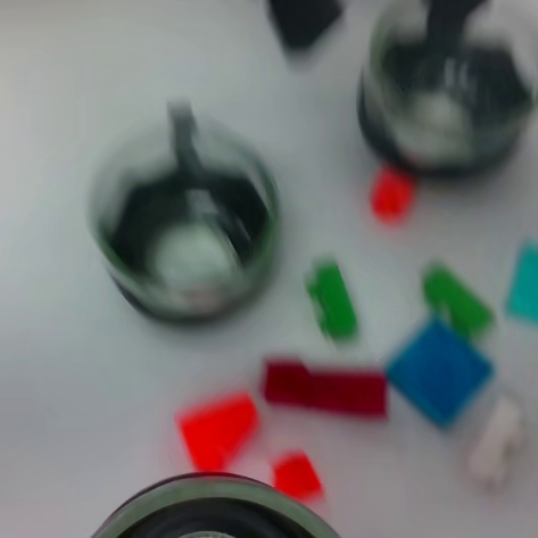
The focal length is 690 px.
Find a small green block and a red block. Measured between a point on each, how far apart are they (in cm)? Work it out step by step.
Small green block: at (448, 296), depth ≈ 29.0 cm
Red block: at (215, 429), depth ≈ 27.9 cm
Gap in the image plane ≈ 11.2 cm
Depth gap = 29.0 - 27.9 = 1.1 cm
Total distance = √(gap in the image plane² + depth gap²) = √(11.2² + 1.1²) = 11.3 cm
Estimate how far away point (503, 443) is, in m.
0.27
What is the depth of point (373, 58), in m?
0.31
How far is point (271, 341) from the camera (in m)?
0.30
